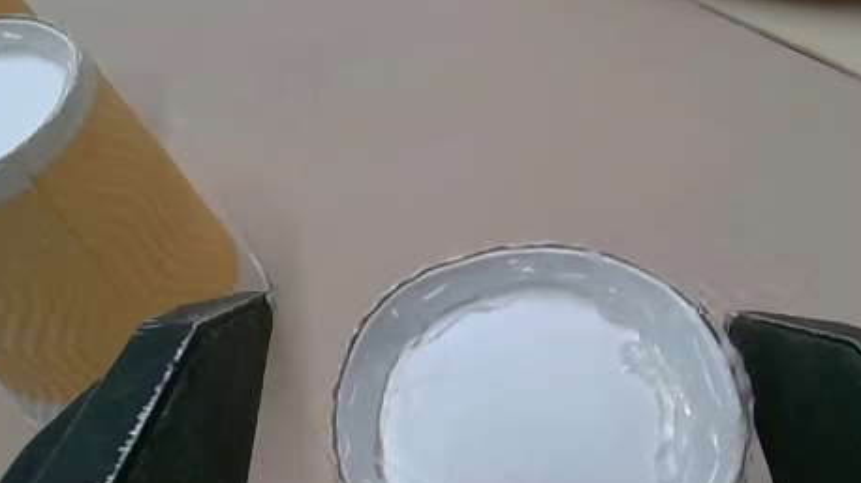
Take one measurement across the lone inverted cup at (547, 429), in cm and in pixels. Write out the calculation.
Actual size ~ 5.2 cm
Endpoints: (335, 450), (753, 410)
Size in the image = sqrt((753 - 335)**2 + (450 - 410)**2) = 420 px
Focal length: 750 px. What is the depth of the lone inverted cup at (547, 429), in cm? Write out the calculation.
Distance = focal length * actual size / size in the image = 750 * 5.2 / 420 = 9.3 cm
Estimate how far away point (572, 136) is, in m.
0.232
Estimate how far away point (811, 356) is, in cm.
8.2
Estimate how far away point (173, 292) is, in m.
0.173
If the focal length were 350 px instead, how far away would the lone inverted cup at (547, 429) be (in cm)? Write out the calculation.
Distance = focal length * actual size / size in the image = 350 * 5.2 / 420 = 4.3 cm
